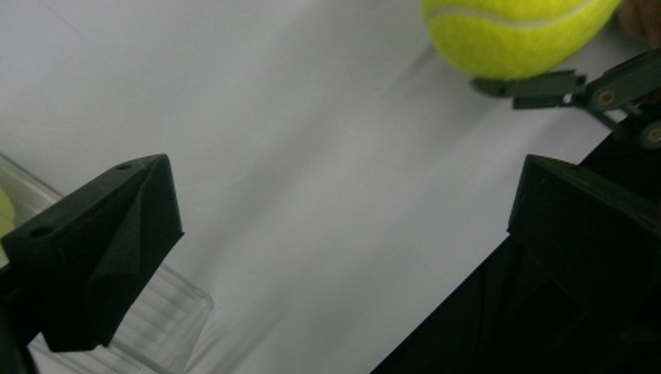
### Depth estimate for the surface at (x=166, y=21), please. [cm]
~18.9 centimeters.

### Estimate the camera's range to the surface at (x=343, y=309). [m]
~0.232 meters.

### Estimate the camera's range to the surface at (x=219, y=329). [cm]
~22.6 centimeters.

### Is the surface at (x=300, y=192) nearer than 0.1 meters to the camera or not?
No.

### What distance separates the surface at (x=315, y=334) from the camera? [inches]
~9.2 inches.

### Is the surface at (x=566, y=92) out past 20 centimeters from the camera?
No.

